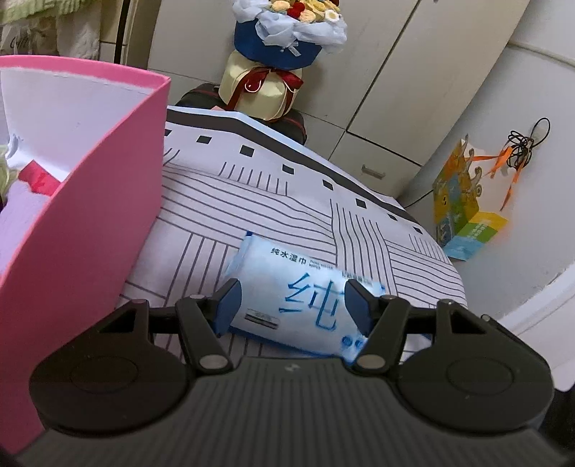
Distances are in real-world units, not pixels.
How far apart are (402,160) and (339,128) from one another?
27.8 centimetres

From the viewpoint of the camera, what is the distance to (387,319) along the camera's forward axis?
0.081 m

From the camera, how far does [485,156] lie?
1.731 ft

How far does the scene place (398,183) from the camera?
100.6 cm

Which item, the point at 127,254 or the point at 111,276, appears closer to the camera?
the point at 111,276

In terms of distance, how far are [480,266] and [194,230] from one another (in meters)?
0.665

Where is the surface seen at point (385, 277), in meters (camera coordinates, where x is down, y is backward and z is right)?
(0.057, -0.258, 0.097)

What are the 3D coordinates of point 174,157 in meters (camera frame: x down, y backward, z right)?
(-0.066, -0.256, -0.121)

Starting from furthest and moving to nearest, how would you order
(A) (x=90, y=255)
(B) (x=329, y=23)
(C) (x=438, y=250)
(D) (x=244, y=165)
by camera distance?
1. (B) (x=329, y=23)
2. (C) (x=438, y=250)
3. (D) (x=244, y=165)
4. (A) (x=90, y=255)

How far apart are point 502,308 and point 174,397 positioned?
2.162ft

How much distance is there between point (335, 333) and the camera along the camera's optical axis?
161 mm

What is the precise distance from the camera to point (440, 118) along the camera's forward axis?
77.9 cm

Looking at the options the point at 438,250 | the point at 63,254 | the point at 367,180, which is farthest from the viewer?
the point at 367,180

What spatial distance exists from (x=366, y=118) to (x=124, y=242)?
2.759ft

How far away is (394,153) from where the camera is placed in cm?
90.3

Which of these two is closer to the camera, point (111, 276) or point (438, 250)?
point (111, 276)

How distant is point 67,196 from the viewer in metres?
0.065

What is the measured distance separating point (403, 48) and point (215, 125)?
0.663 meters

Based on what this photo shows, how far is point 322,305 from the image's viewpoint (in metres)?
0.166

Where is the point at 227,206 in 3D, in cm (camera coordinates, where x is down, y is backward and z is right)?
(-1.4, -23.9, -5.7)

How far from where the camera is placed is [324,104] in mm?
793

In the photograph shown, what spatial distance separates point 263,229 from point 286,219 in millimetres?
29

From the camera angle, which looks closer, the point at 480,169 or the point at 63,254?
the point at 63,254
